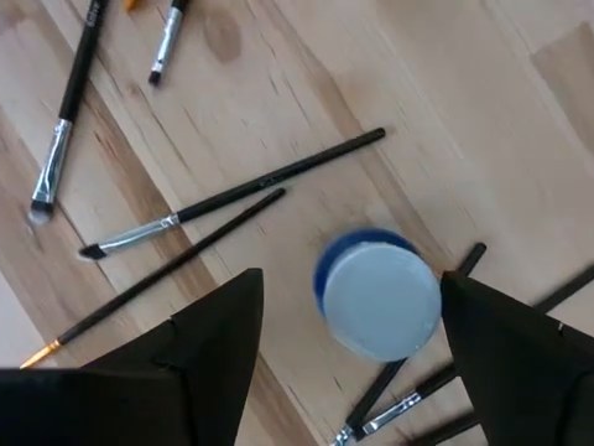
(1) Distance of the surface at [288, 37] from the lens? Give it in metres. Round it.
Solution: The depth is 0.19 metres.
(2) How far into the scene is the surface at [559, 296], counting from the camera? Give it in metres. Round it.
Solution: Depth: 0.18 metres.
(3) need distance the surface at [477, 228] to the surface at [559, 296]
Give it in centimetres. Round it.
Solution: My estimate is 5 centimetres.
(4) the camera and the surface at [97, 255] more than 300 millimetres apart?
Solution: nope
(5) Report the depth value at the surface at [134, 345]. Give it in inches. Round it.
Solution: Estimated at 3 inches.
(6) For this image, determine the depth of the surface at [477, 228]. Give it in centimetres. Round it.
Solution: The surface at [477, 228] sits about 18 centimetres away.
